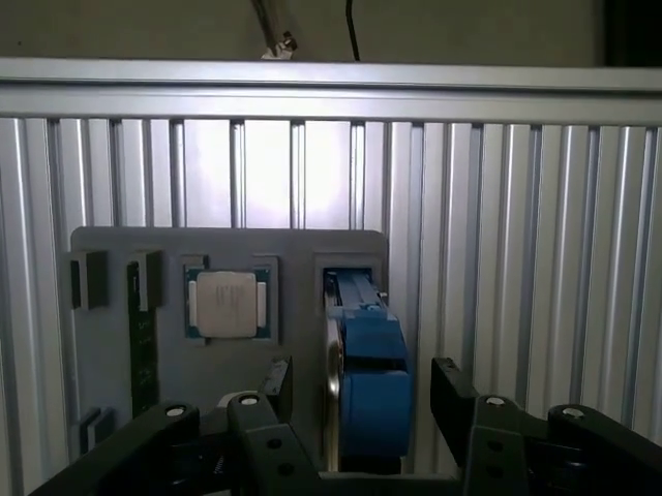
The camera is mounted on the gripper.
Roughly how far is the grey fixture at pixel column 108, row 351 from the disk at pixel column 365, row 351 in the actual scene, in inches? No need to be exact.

9 inches or so.

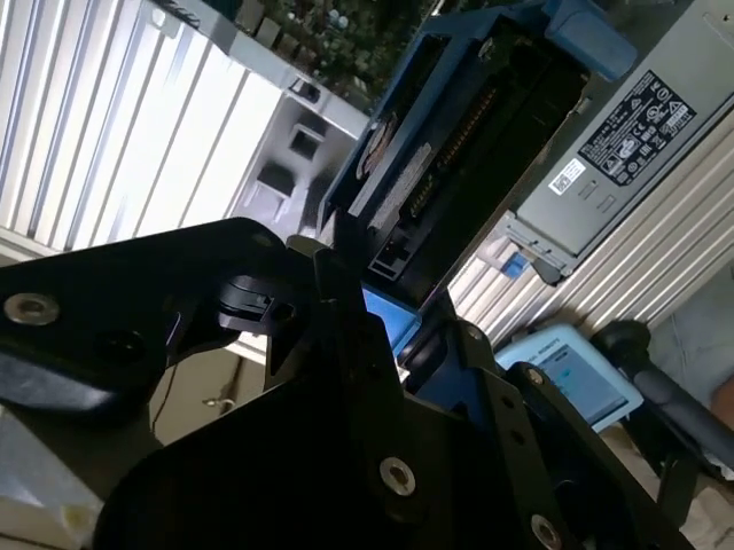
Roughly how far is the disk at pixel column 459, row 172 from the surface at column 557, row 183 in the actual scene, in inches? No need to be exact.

9 inches or so.

